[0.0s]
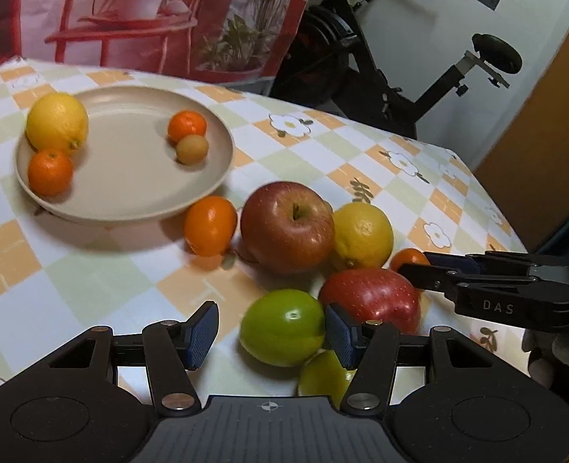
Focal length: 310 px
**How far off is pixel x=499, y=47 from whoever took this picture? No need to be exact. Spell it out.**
Twenty-eight inches.

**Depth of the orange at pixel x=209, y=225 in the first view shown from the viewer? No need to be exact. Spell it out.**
Eight inches.

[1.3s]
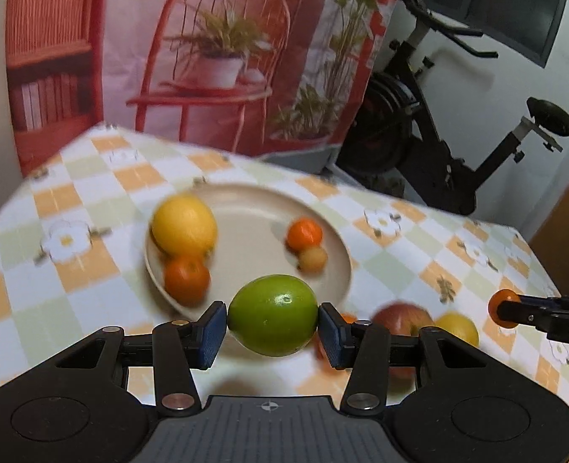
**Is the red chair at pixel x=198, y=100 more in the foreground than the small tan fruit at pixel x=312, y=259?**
Nope.

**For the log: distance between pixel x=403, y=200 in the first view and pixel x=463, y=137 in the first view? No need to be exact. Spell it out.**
Forty-seven inches.

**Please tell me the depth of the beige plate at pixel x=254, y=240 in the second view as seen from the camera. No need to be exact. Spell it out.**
Thirteen inches.

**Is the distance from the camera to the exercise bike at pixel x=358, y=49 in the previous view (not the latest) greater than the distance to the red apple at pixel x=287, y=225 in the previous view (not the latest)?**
Yep.

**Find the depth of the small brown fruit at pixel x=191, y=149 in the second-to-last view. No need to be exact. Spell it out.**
Ten inches.

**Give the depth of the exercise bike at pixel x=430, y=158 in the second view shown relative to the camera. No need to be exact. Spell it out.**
Forty-eight inches.

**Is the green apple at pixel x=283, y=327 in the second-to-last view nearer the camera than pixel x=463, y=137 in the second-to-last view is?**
Yep.

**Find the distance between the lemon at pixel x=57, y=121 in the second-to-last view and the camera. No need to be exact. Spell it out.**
Seven inches.

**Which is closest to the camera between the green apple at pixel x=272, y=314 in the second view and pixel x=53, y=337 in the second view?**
The green apple at pixel x=272, y=314 in the second view.

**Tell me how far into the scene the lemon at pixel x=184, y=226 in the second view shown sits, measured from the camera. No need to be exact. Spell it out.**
Ten inches.

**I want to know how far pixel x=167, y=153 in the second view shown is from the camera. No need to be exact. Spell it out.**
Seventeen inches.

